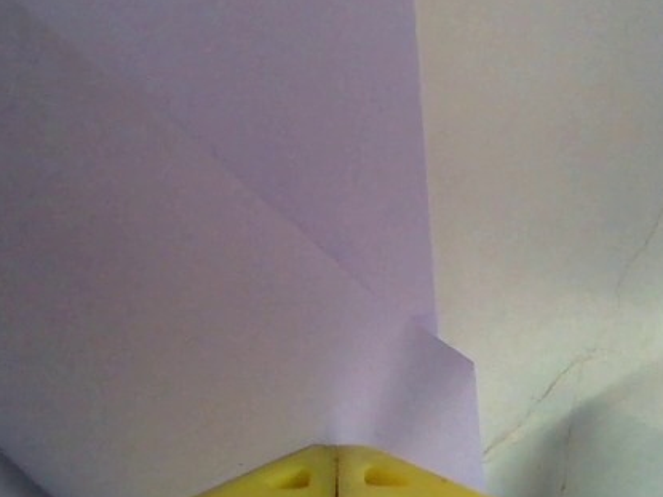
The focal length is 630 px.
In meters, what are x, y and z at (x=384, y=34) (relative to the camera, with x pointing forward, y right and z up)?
(0.082, 0.007, 0.028)

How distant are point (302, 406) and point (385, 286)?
0.069 ft

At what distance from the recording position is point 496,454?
128 mm

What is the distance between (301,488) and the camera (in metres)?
0.08

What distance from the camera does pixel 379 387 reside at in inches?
3.86

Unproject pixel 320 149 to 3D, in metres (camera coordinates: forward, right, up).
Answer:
(0.079, -0.001, 0.012)

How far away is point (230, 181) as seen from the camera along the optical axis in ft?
0.23

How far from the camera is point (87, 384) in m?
0.07

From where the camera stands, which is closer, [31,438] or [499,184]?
[31,438]

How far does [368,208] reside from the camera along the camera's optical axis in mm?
87

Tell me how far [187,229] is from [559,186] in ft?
0.26

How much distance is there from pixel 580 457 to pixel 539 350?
4.6cm

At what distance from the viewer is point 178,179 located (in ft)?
0.22

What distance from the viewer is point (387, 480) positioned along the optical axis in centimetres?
8.1

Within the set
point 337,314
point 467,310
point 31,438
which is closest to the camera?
point 31,438

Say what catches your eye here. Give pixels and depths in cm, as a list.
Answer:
- lavender paper [134,262]: 6.6 cm

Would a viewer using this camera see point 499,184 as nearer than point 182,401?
No

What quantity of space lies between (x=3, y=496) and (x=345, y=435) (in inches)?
1.90
